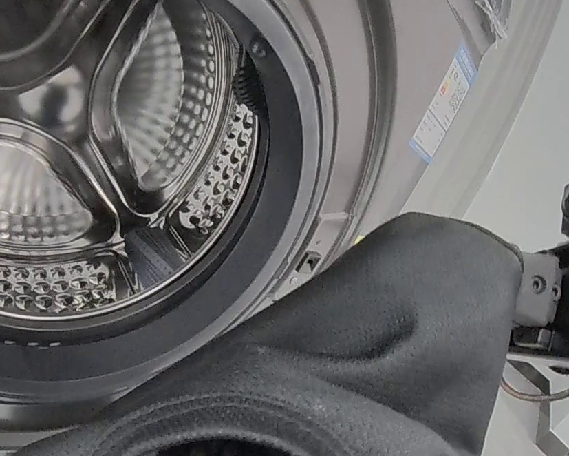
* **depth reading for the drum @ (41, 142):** 370 millimetres
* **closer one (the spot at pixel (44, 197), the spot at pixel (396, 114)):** the spot at pixel (396, 114)
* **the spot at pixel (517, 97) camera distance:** 1894 millimetres
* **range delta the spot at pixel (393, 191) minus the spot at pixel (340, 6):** 146 millimetres
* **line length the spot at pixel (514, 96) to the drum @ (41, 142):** 2288 millimetres
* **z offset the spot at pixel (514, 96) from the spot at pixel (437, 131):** 1498 millimetres
